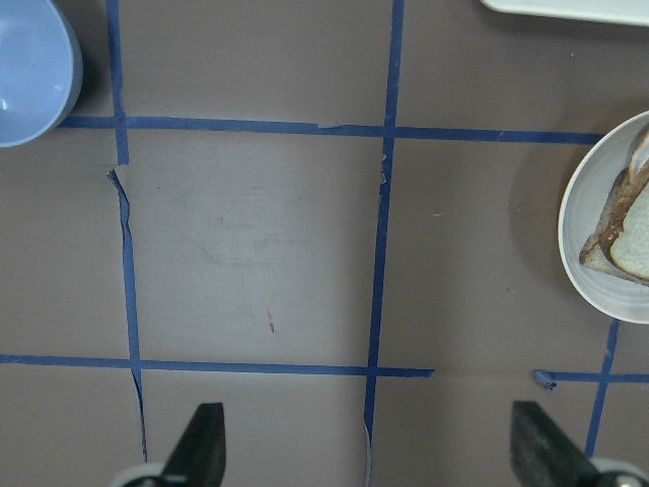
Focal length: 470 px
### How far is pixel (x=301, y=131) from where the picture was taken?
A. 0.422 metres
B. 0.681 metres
A.

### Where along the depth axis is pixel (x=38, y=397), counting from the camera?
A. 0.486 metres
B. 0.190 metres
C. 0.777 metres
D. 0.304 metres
A.

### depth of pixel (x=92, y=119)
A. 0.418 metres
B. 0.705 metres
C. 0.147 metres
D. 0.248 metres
A.

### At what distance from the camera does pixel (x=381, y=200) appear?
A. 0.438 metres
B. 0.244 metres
A.

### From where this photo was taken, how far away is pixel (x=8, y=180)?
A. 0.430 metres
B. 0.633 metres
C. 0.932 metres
A.

